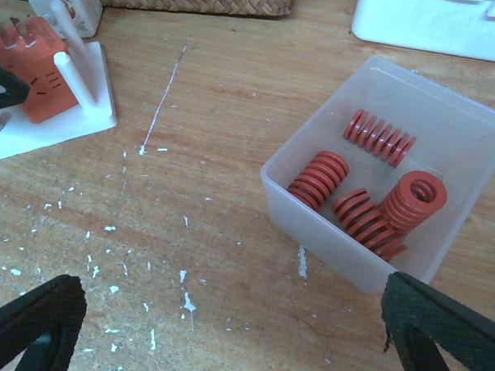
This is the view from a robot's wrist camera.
How far do the fingertips need to slide left or right to match up with the longest spring @ (362, 221)?
1) right by 89mm 2) left by 89mm

1)

is the large spring @ (386, 144) left of the jaws
1) No 2) Yes

1)

In the direction the gripper is pointing, how far off is the large spring @ (386, 144)?
1) 354mm 2) 177mm

2)

Along the gripper's pointing direction, how far is the fingertip plane from the longest spring @ (362, 221)?
1) 114mm 2) 43mm 3) 70mm

1)

